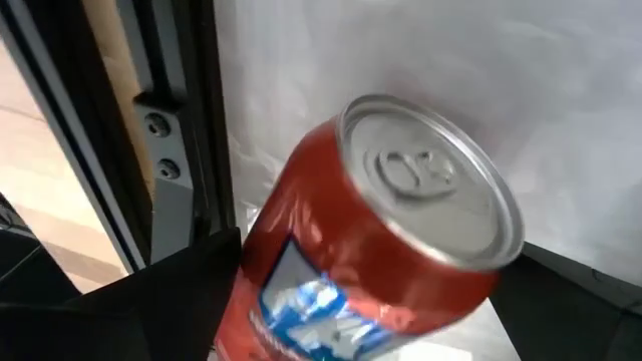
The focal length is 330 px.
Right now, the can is 4.0 cm from the gripper tips.
